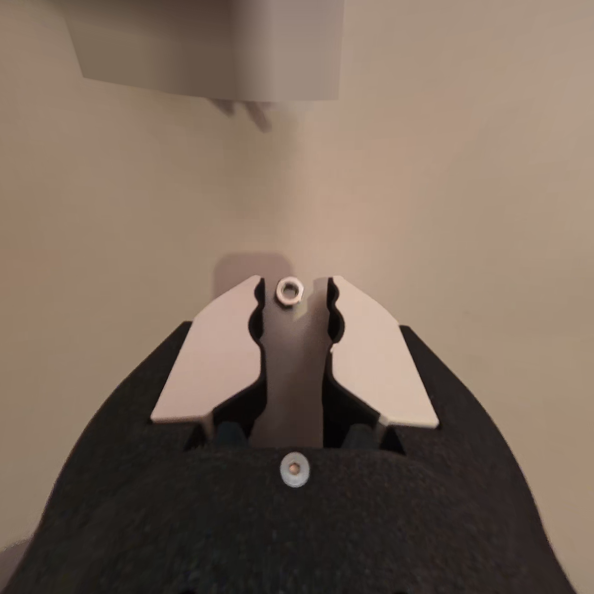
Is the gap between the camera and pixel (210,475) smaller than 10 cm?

yes

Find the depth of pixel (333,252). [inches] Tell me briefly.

Pixel (333,252) is at a depth of 6.4 in.

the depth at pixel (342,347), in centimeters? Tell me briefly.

The distance between the lens and pixel (342,347) is 8.3 cm.

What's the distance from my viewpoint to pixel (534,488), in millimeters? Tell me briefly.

The distance from the camera to pixel (534,488) is 145 mm.

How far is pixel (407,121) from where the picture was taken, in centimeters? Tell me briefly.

From the viewpoint of this photo, pixel (407,121) is 18.1 cm away.

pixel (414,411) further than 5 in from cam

no

